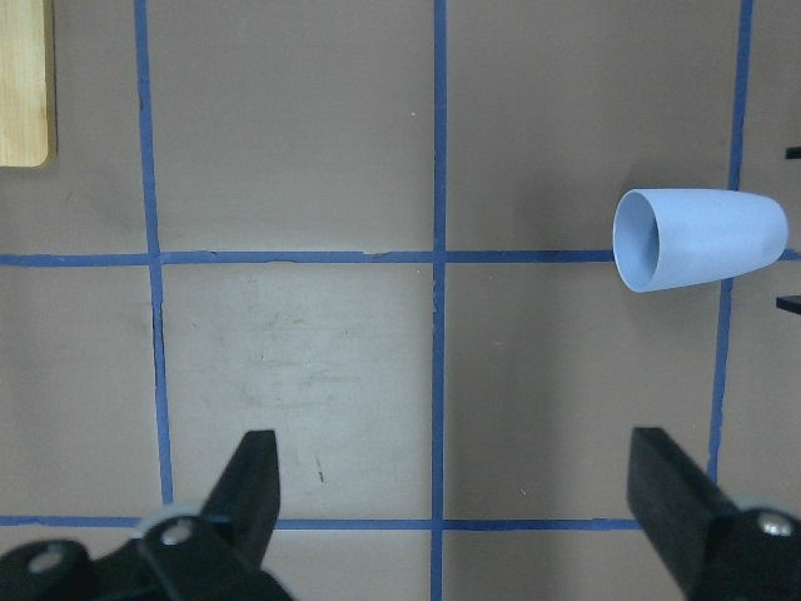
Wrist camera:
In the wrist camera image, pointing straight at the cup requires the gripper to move up.
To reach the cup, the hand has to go right.
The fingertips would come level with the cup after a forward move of 26.5 cm.
